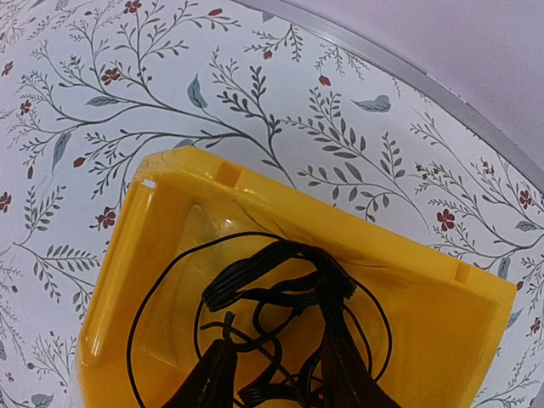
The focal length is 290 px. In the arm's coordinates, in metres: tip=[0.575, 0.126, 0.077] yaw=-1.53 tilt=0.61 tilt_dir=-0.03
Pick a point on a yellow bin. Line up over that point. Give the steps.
Yellow bin: pixel (189, 199)
Spot straight below the gripper: (271, 313)
Offset right in the picture ≈ -0.044 m
Offset up in the picture ≈ 0.066 m
Picture right, in the arm's axes = (cos(yaw), sin(yaw)) = (cos(-1.53), sin(-1.53)) = (0.041, -0.999)
Picture up, in the arm's axes = (-sin(yaw), cos(yaw)) = (0.999, 0.041)
Move = offset right * picture right + offset up * picture up = -0.044 * (0.041, -0.999) + 0.066 * (0.999, 0.041) = (0.064, 0.047) m
New position = tip + move = (0.575, 0.126) + (0.064, 0.047) = (0.639, 0.173) m
Distance to move = sqrt(0.064^2 + 0.047^2) = 0.079 m
Lined up to begin with (within 0.02 m)? 0.079 >= 0.02, so no
